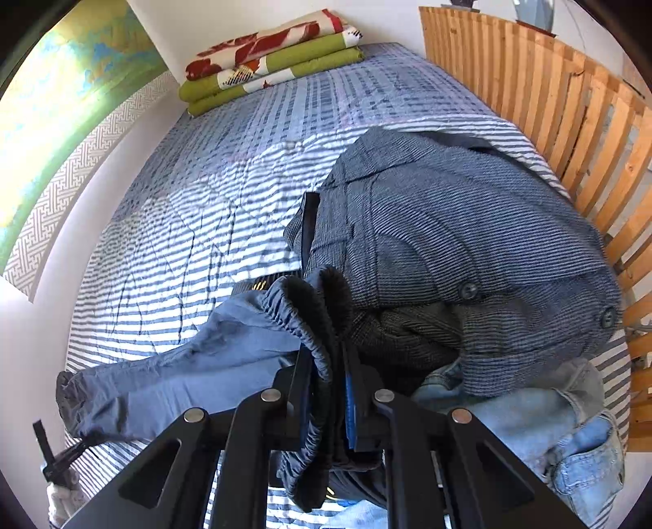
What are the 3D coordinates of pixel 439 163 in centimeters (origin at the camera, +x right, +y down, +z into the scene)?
(11.4, -12.2, 22.0)

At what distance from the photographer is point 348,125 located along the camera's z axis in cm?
48.9

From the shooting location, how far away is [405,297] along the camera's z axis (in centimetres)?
20.2

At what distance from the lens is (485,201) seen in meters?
0.173

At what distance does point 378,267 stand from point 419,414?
0.157 m

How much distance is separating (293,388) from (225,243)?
0.372m

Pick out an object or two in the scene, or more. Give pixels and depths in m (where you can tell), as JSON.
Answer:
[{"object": "elastic waistband", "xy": [313, 322], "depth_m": 0.109}, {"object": "houndstooth jacket", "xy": [468, 244], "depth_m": 0.188}, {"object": "jeans", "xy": [571, 439]}]

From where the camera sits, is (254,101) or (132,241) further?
(254,101)

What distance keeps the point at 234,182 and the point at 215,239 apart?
5.86 inches

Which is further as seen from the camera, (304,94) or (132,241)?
(304,94)

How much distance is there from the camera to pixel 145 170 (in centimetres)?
79.1

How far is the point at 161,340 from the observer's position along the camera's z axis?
355 mm

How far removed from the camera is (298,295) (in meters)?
0.110

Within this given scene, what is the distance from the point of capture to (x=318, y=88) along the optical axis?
2.160ft

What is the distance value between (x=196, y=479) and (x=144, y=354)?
0.437m

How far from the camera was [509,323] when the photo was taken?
14.0cm

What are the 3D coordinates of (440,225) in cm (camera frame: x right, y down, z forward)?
(9.7, -4.9, 19.9)

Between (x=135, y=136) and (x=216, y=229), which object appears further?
(x=135, y=136)
